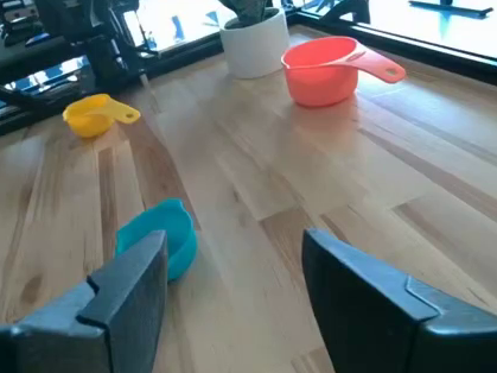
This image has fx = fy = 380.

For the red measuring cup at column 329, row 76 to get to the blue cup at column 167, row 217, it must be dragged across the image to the left.
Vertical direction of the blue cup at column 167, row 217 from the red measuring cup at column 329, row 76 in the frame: down
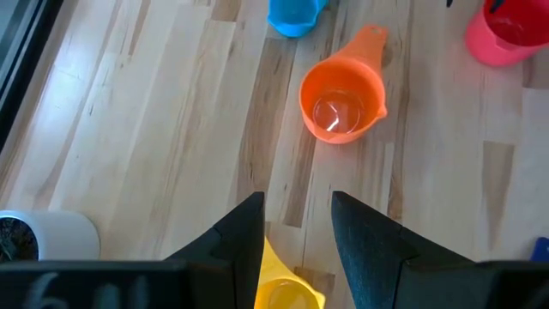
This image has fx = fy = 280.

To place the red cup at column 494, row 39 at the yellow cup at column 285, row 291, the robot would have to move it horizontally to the left in the image.
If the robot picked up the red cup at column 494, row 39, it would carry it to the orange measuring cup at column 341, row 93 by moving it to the left in the frame.
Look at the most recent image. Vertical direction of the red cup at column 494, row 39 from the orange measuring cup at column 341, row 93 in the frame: up
